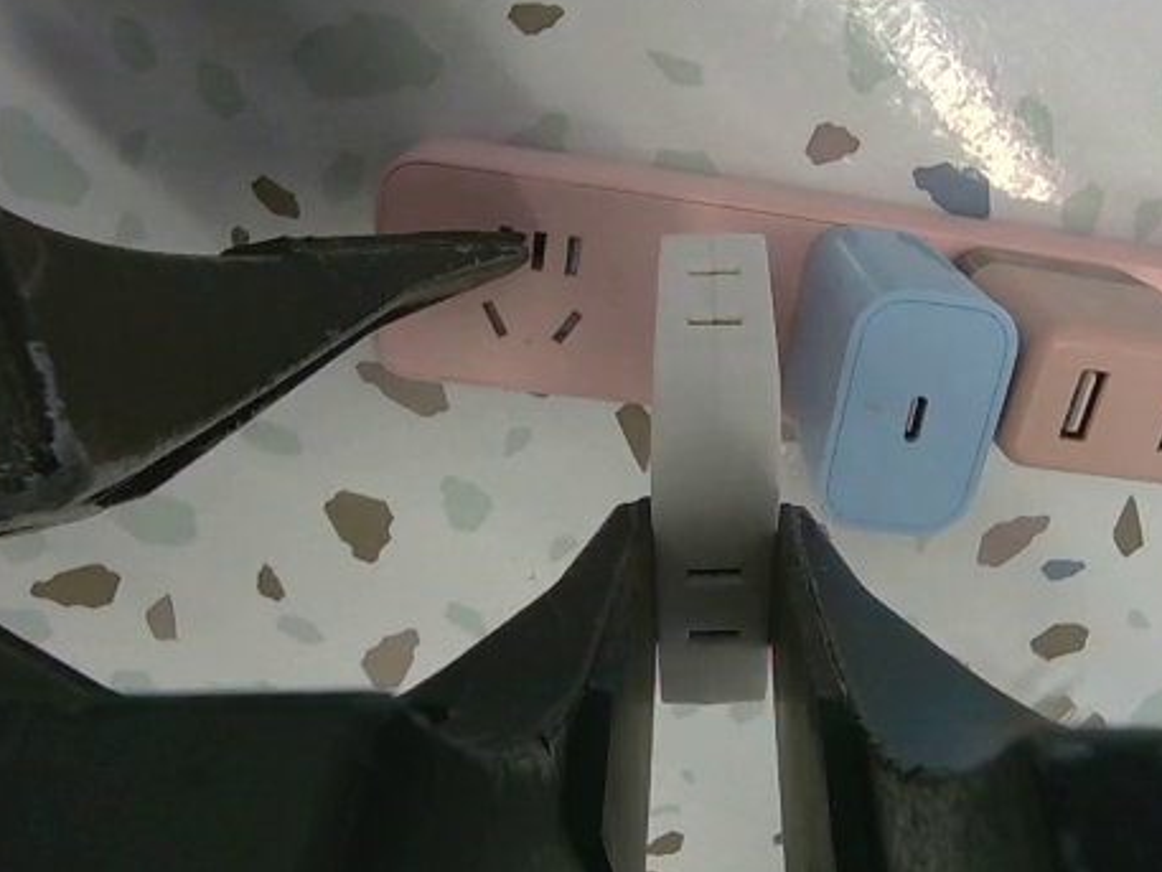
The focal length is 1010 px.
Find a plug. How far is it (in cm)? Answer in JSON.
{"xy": [898, 349], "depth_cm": 15.6}
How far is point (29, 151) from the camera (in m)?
0.194
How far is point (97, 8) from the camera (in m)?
0.185
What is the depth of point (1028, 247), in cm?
19.8
